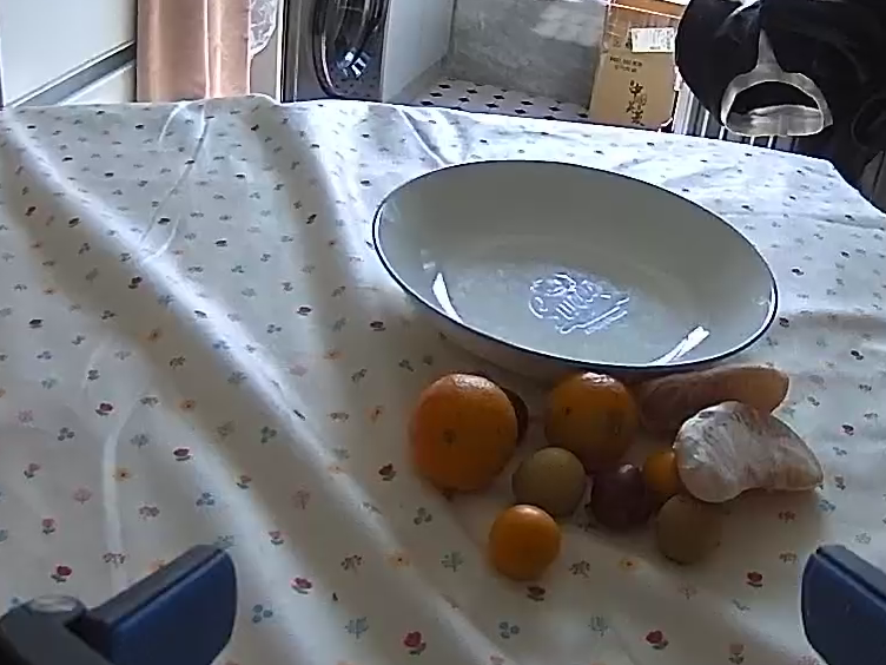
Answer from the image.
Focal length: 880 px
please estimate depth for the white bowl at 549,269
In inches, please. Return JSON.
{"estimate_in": 18.9}

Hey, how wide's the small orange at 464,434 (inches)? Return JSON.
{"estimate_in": 1.6}

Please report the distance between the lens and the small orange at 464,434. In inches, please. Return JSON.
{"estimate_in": 12.8}

